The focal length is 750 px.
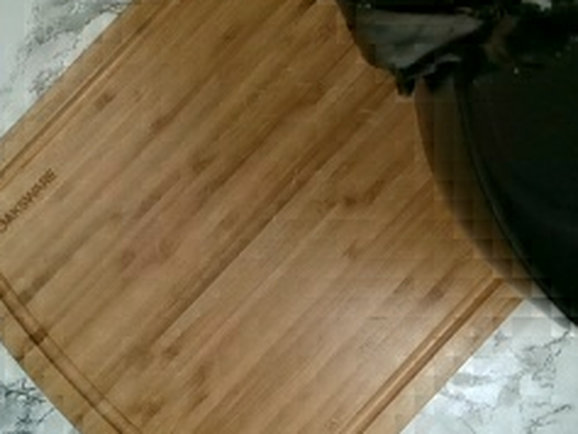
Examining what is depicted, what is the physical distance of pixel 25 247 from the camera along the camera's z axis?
0.463m

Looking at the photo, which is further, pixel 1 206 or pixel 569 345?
pixel 1 206

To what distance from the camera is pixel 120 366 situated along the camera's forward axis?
447 millimetres

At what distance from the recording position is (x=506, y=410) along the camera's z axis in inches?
17.22

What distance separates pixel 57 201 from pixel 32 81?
0.089 meters

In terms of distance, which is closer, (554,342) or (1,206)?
(554,342)

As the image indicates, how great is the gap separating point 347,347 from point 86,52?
246 millimetres

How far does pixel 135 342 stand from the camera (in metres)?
0.448

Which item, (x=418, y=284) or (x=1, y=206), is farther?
(x=1, y=206)

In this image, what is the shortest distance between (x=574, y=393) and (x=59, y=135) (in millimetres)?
345

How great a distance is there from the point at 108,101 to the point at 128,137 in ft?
0.088

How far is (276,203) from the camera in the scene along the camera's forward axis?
449 mm

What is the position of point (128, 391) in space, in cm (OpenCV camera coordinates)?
(-9.4, 10.2, 44.5)

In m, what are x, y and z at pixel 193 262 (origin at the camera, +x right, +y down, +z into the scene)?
(-0.057, 0.027, 0.450)

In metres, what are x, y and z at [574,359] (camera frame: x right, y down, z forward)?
(0.166, 0.083, 0.438)

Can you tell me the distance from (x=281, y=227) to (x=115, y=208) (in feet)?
0.336

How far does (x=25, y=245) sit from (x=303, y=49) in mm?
208

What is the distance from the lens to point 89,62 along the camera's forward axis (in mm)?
477

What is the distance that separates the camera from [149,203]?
0.457m

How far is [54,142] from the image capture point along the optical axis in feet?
1.539

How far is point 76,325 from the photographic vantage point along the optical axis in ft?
1.487
